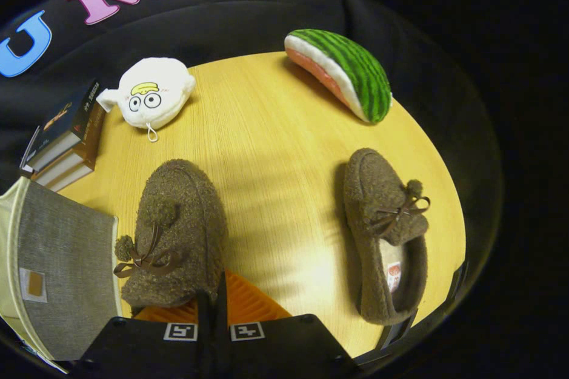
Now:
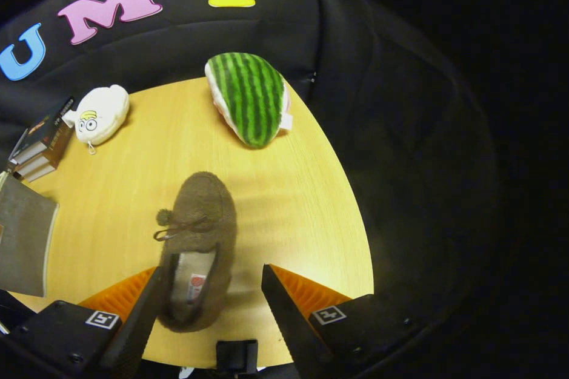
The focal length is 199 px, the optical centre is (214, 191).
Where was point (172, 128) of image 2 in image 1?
[265, 102]
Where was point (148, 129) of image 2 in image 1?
[230, 105]
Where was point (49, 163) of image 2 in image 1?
[84, 163]
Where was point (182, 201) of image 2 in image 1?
[377, 184]
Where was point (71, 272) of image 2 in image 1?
hidden
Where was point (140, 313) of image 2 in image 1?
on the gripper
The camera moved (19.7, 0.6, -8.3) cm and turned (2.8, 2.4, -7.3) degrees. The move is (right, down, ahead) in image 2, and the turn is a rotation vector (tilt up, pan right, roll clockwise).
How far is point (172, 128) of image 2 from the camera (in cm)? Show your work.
Match in image 1: (265, 102)
Lens distortion: too large to triangulate
Depth by eye ~ 41.9 cm
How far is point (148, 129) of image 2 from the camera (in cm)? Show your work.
Match in image 1: (230, 105)
Lens distortion: too large to triangulate
Depth by eye ~ 43.8 cm
